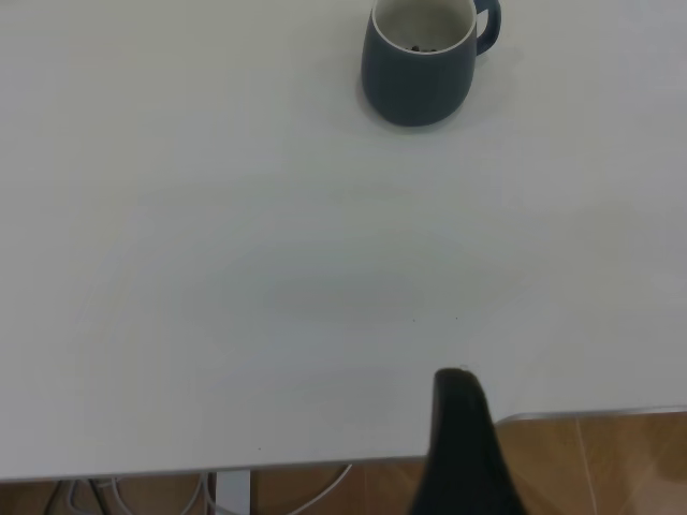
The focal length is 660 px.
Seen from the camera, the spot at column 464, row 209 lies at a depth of 541 millimetres.
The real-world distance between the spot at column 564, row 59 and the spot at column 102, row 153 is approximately 417 millimetres.
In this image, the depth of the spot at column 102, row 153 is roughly 566 millimetres.
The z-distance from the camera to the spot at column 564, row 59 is 601 millimetres.
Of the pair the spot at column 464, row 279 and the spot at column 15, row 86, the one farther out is the spot at column 15, row 86.
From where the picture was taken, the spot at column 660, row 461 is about 1490 millimetres away.
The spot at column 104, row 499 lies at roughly 1472 millimetres from the camera.
